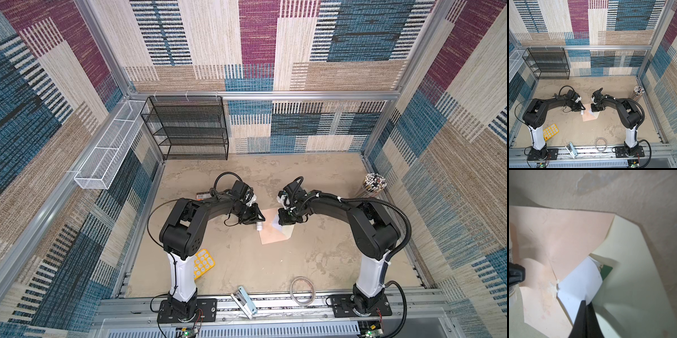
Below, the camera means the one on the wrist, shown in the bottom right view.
- What is the letter at 581,285's position relative to the fingertips, in the tool frame? Use centimetres. Tell me briefly.
- That's 0.4 cm left, 2.0 cm up and 0.8 cm forward.
- What is the envelope at 564,235's position relative to the fingertips, in the tool frame? Use centimetres. Tell me briefly.
- That's 2.0 cm left, 6.1 cm up and 2.5 cm forward.
